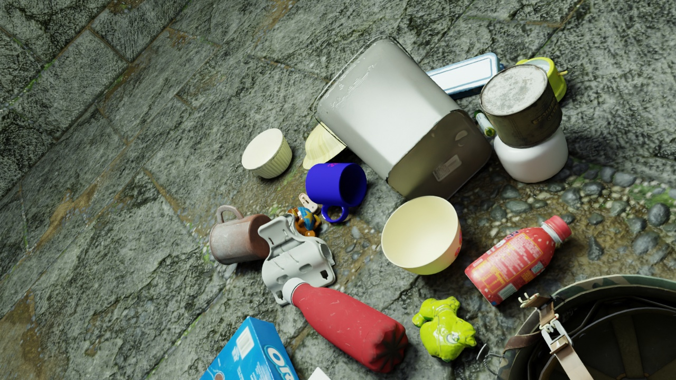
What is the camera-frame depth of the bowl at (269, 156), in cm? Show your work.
Edges: (241, 155), (292, 155)
Physical size across the view ≈ 11.4 cm
Size in the image = 292 − 241 = 51 px
Focal length ≈ 480 px
Depth = focal length × physical size ÷ size in the image = 480 × 11.4 ÷ 51 = 107.3 cm
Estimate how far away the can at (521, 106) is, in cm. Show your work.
Edges: (505, 69), (537, 145)
Physical size across the view ≈ 11.4 cm
Size in the image = √((537 − 505)² + (145 − 69)²) = 82 px
Depth = focal length × physical size ÷ size in the image = 480 × 11.4 ÷ 82 = 66.7 cm
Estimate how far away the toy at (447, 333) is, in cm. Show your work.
Edges: (426, 299), (458, 356)
Physical size across the view ≈ 8.7 cm
Size in the image = √((458 − 426)² + (356 − 299)²) = 65 px
Depth = focal length × physical size ÷ size in the image = 480 × 8.7 ÷ 65 = 64.2 cm
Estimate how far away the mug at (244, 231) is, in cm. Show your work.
Edges: (209, 246), (269, 246)
Physical size across the view ≈ 11.7 cm
Size in the image = 269 − 209 = 60 px
Depth = focal length × physical size ÷ size in the image = 480 × 11.7 ÷ 60 = 93.6 cm
